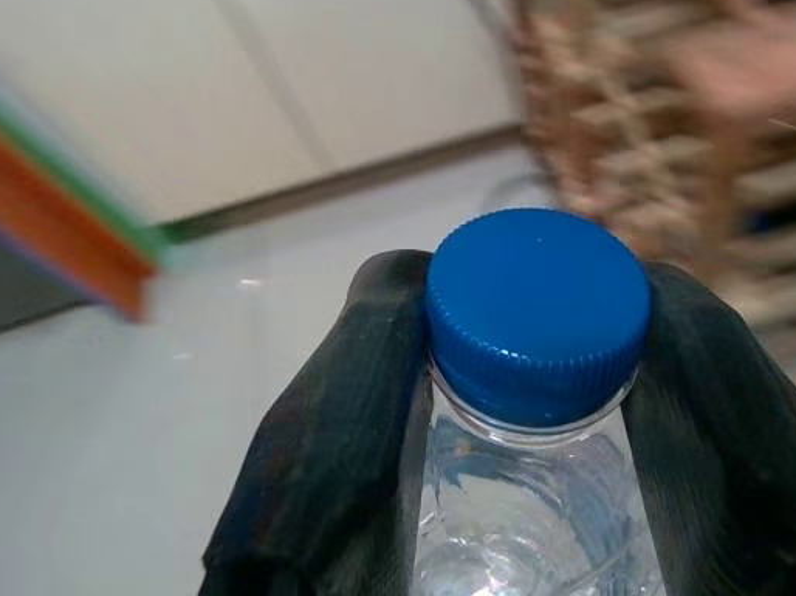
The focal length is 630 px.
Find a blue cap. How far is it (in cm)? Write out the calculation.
Position in the image: (538, 301)
Opposite edges: (429, 318), (648, 318)
Size in pixels = 648 − 429 = 219 px
Actual size ≈ 2.6 cm
Depth = focal length × actual size ÷ size in pixels = 630 × 2.6 ÷ 219 = 7.5 cm
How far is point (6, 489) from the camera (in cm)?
80.4
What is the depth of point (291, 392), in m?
0.065
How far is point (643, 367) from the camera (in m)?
0.077
